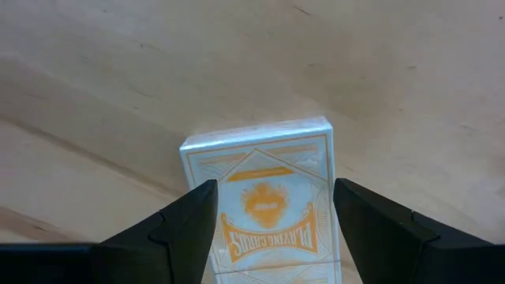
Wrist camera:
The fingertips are 2.3 centimetres off the table.
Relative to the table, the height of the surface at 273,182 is 1.7 centimetres.
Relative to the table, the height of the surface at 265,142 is 1.7 centimetres.
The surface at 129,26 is 0.0 centimetres above the table.
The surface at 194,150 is 1.8 centimetres above the table.
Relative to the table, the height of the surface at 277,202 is 1.7 centimetres.
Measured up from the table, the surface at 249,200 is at 1.8 centimetres.
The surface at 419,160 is 0.0 centimetres above the table.
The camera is 12.0 centimetres above the table.
